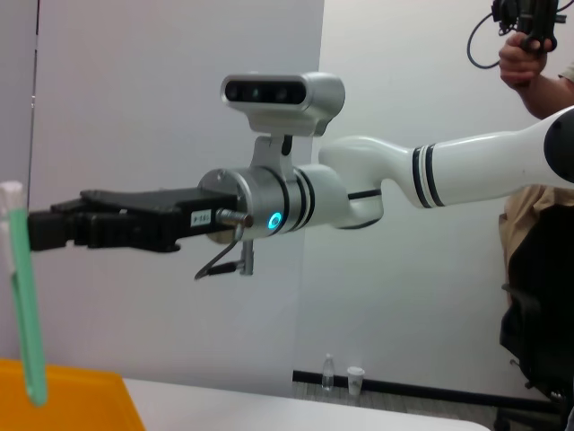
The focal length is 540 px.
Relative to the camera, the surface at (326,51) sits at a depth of 2.375 metres.
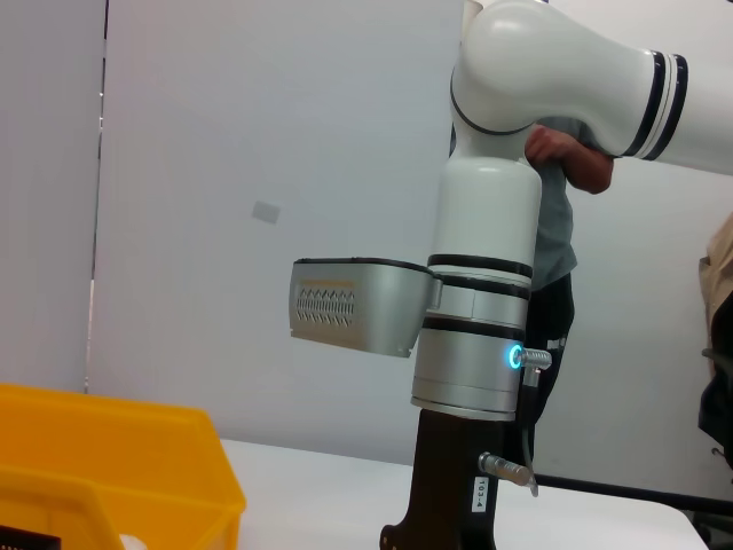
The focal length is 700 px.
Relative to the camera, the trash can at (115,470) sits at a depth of 0.482 metres.
